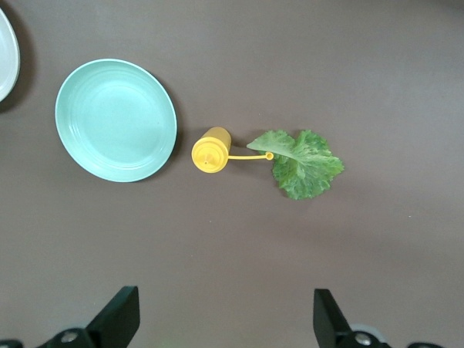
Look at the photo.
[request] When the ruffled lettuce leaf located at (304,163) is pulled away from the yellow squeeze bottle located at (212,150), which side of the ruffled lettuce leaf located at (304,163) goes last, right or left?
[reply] left
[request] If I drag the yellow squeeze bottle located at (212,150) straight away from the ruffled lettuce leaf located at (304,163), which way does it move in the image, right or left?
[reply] left
